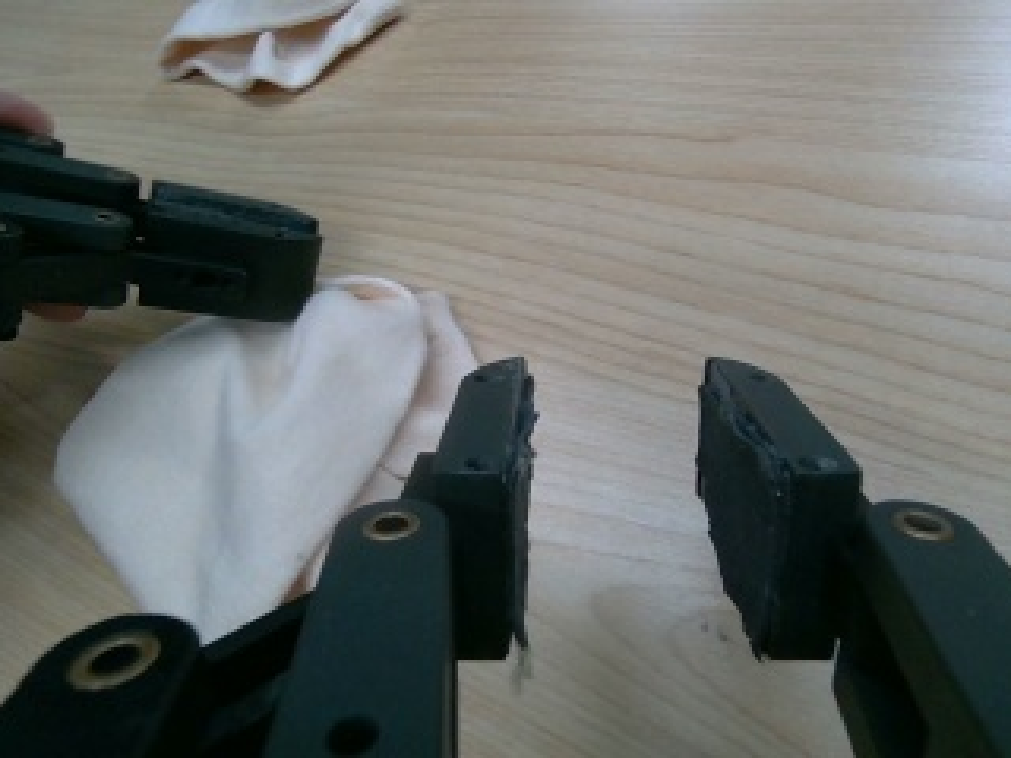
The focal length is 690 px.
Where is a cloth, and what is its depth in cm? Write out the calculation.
Pixel: (257, 427)
Edges: (102, 551), (451, 311)
Span in the image = sqrt((451 - 102)**2 + (551 - 311)**2) = 424 px
Actual span ~ 9.8 cm
Distance = focal length * actual span / span in the image = 690 * 9.8 / 424 = 15.9 cm
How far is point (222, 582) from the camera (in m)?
0.133
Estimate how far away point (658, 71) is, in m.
0.212
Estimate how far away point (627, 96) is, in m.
0.209
